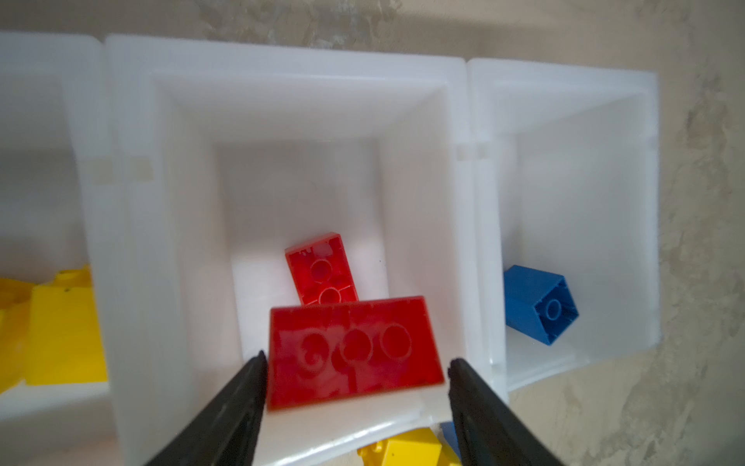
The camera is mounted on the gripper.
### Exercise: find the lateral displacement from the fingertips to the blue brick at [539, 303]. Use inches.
right: 4.7

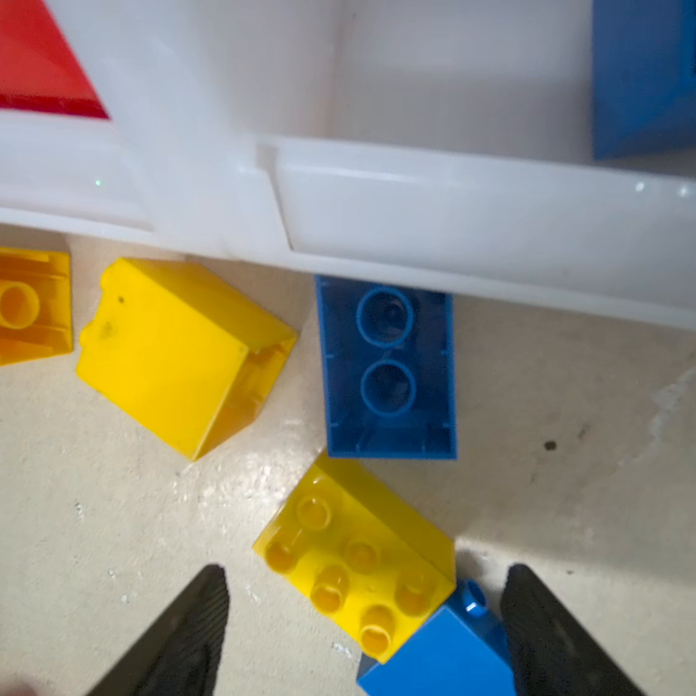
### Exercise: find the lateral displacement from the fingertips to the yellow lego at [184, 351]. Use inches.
left: 1.7

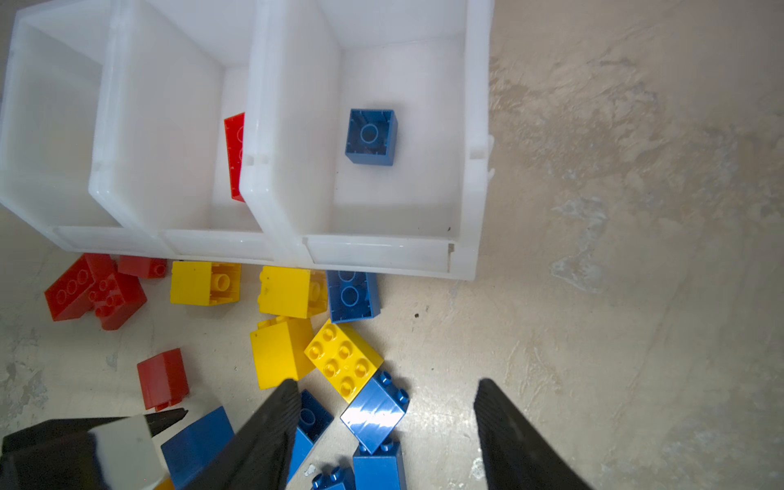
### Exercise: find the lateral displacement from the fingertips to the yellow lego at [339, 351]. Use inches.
left: 1.4

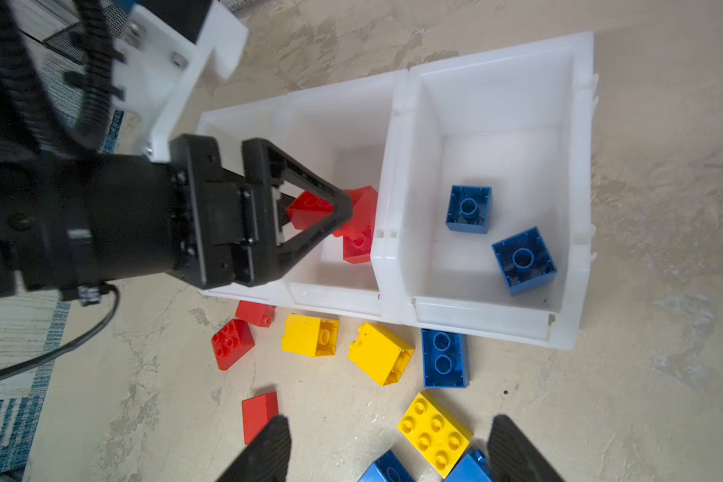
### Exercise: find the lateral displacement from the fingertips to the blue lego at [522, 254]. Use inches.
right: 3.6

